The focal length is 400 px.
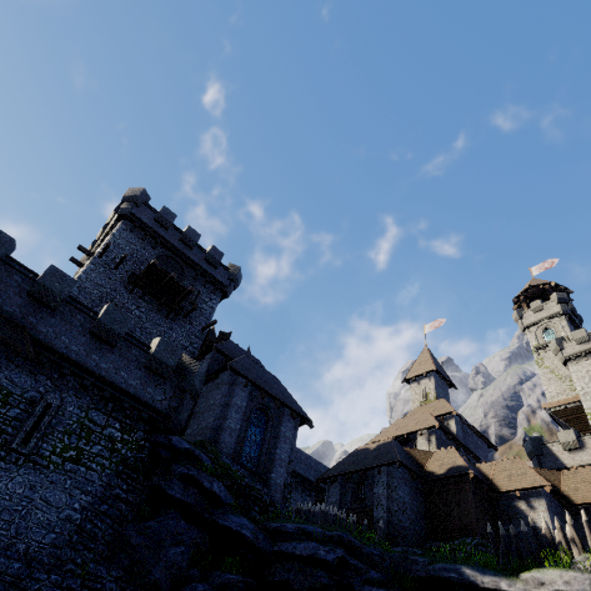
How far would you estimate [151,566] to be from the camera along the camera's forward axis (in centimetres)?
1409

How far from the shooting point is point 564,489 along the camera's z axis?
26.7 m

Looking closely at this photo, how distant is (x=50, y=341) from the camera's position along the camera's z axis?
53.5 feet

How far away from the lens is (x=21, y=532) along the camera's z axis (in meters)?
12.7

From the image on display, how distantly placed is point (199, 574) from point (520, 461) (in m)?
23.0

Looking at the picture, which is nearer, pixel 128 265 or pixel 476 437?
pixel 128 265

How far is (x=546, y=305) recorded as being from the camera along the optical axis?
59957mm

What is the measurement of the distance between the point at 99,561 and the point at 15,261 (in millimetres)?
13058

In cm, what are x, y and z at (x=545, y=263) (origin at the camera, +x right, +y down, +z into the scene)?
(3989, -471, 6912)

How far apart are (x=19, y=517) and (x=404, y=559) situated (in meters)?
15.8

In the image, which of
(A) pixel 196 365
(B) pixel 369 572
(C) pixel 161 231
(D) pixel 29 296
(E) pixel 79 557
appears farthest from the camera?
(C) pixel 161 231

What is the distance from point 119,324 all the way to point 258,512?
1174cm

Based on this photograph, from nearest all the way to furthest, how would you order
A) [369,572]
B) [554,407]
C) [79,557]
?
[79,557] < [369,572] < [554,407]

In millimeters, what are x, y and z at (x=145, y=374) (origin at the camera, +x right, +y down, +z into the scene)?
(-7420, 3920, 18797)

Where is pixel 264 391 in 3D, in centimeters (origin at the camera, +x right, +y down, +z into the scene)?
(-197, 593, 2373)

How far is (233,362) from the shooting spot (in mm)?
23533

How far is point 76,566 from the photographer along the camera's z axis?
43.2 ft

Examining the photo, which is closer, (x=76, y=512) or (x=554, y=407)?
(x=76, y=512)

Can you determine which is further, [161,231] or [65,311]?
[161,231]

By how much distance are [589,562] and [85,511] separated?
63.1 feet

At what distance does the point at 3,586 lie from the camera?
446 inches

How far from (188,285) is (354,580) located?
2345 centimetres

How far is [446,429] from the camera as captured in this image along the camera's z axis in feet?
113
